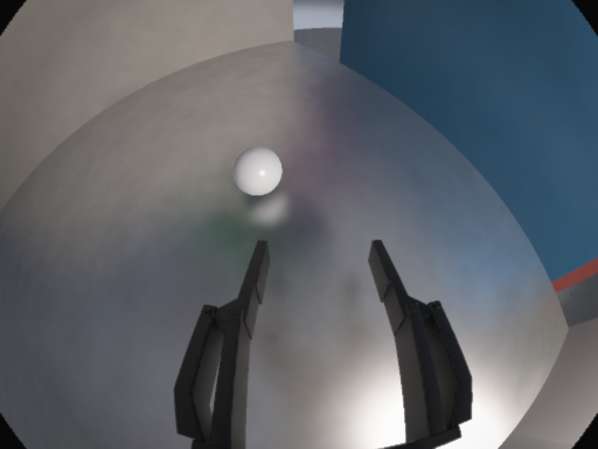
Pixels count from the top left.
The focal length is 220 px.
- How far must I translate sideways so my jaws align with the ball in centimeters?
- 5.3cm left
- Pixel (398, 125), left of the hand or right of it?
- right
- Say whether pixel (188, 207) is less than 10cm from the pincer tips.
- no
- For alignment with pixel (461, 165), would you move the gripper left or right?
- right
- how far do the fingers have to go forward to get to the ball
Measure in centimeters.
- 6.0cm
- Pixel (461, 165) — depth in centimeters?
- 25.0cm
